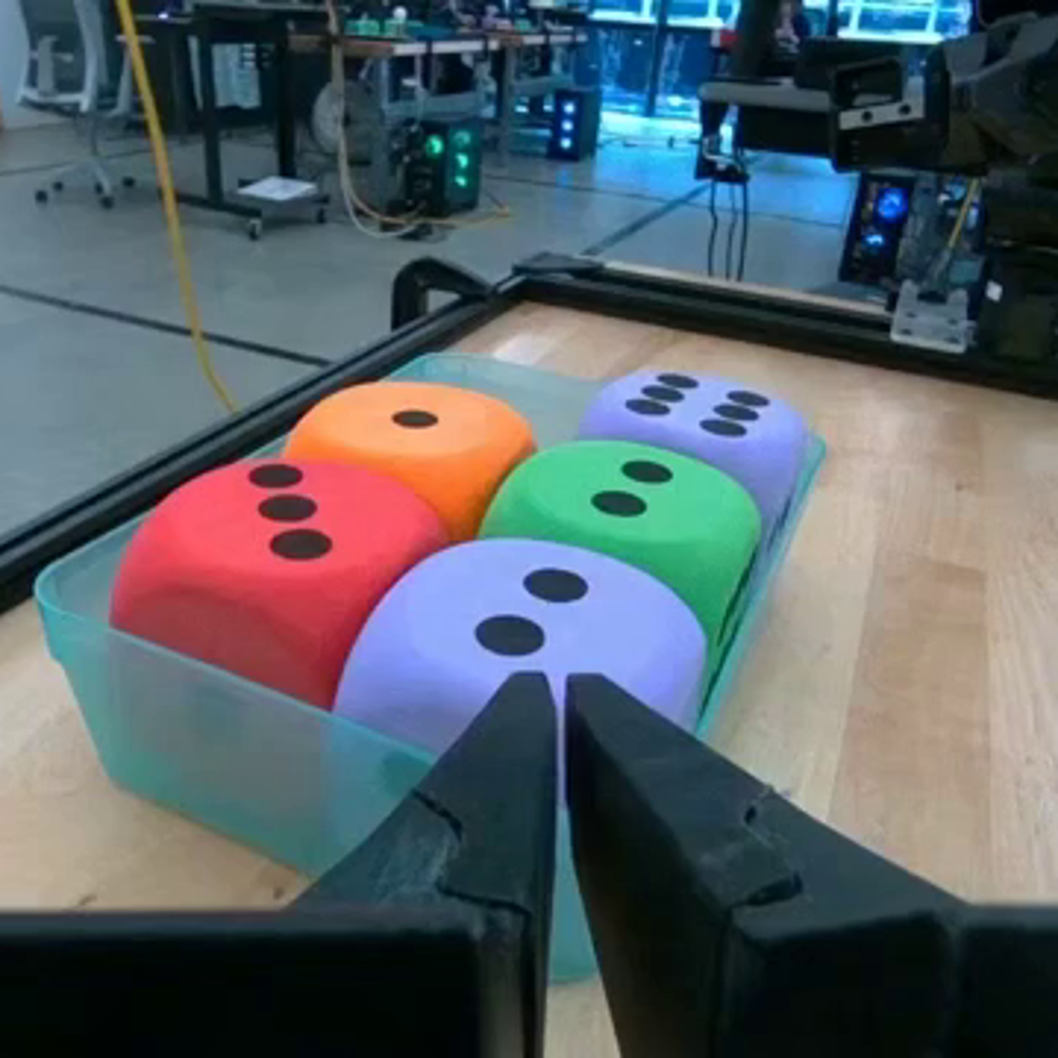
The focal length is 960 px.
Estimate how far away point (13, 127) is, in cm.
610.5
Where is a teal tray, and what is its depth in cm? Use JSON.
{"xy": [263, 765], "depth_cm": 25.3}
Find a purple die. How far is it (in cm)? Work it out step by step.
Pixel: (706, 415)
Edge pixels: (610, 383), (794, 475)
Size in pixels = √((794 − 610)² + (475 − 383)²) = 206 px
Real size ≈ 7.9 cm
Distance = focal length × real size / size in pixels = 960 × 7.9 / 206 = 36.8 cm
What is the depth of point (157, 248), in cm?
419.2
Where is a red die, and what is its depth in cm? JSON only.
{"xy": [268, 553], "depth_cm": 26.4}
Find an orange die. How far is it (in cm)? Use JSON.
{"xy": [439, 436], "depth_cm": 33.5}
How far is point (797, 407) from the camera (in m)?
0.609
